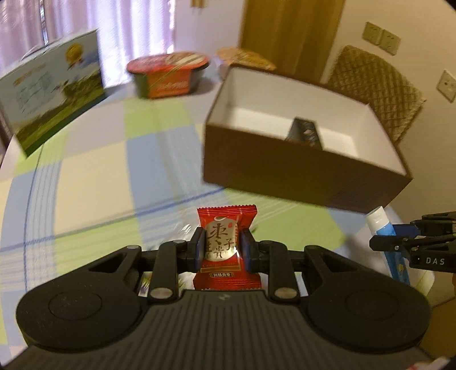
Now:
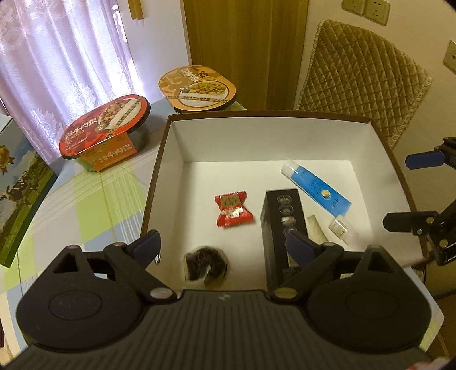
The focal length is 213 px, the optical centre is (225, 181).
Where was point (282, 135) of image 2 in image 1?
[305, 99]
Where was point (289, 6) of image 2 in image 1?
[321, 28]
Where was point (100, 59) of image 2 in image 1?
[147, 36]
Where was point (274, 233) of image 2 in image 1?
[301, 136]
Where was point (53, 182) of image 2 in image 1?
[101, 100]
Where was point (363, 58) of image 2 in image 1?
[372, 78]
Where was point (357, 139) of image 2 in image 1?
[358, 117]
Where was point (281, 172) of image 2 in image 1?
hidden
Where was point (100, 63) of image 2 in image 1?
[145, 39]
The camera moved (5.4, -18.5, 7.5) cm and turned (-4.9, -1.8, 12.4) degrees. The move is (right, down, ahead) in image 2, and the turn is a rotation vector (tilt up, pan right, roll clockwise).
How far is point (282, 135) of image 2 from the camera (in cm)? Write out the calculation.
Same point in image 1: (305, 99)
Lens distortion: too large to triangulate
Depth ~ 33.7 cm
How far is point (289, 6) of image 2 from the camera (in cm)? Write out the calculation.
Same point in image 1: (321, 28)
Lens distortion: too large to triangulate
Depth ~ 51.8 cm
